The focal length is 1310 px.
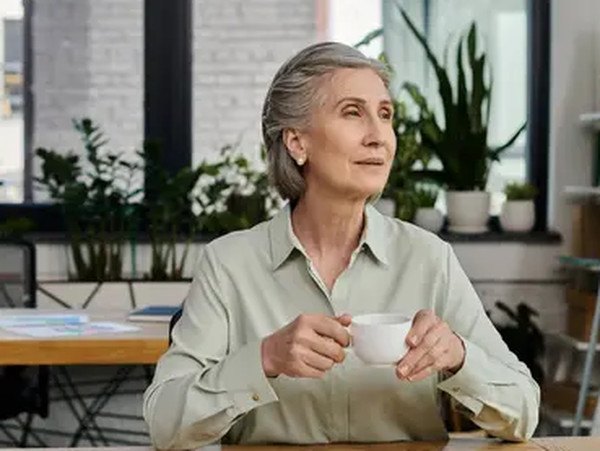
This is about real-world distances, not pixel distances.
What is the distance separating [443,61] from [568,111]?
1.76 feet

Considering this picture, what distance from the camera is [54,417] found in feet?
16.4

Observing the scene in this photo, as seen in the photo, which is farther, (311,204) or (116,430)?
(116,430)

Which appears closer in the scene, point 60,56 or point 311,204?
point 311,204

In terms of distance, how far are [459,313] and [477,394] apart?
244 mm

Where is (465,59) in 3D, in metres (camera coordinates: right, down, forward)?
(0.67, -0.67, 5.33)

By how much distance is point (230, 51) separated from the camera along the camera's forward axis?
5258mm

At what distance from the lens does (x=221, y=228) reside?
16.2 feet

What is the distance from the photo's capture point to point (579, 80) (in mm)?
5110

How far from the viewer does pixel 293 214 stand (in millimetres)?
2298

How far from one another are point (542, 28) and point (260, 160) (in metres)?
1.25

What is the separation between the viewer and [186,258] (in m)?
4.92

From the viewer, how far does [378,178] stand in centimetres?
217

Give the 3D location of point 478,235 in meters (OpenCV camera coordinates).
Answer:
(0.69, 0.04, 5.05)

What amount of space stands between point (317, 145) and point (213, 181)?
2.97 meters

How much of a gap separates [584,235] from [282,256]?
2.94 meters

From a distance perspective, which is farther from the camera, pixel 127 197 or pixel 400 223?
pixel 127 197

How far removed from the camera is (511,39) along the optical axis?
5.35 metres

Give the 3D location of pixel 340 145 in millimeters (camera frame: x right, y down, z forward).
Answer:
(68, -133, 2181)

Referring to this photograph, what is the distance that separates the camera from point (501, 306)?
195 inches

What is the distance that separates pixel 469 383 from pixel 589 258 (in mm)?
3051
